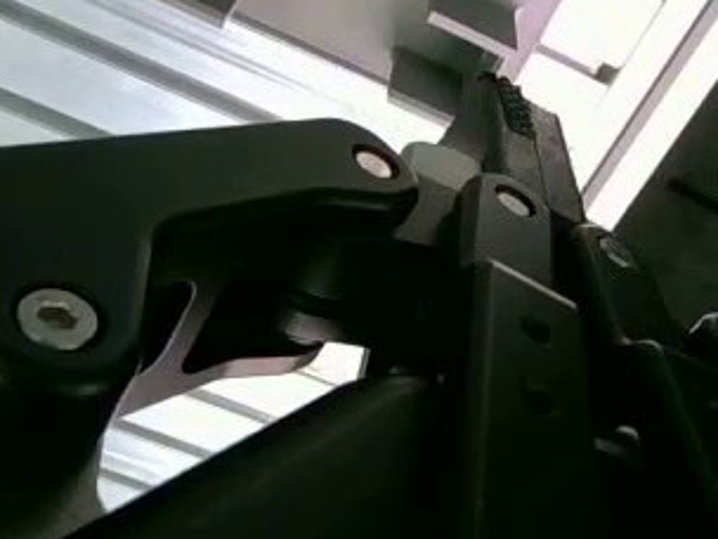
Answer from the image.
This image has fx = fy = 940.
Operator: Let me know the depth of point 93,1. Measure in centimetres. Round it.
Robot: 37 centimetres
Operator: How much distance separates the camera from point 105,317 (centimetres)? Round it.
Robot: 8 centimetres
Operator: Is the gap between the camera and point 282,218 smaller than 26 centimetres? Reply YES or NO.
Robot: YES
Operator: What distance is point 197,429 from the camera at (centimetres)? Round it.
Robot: 50 centimetres
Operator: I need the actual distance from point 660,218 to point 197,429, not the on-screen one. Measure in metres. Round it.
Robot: 1.02 metres
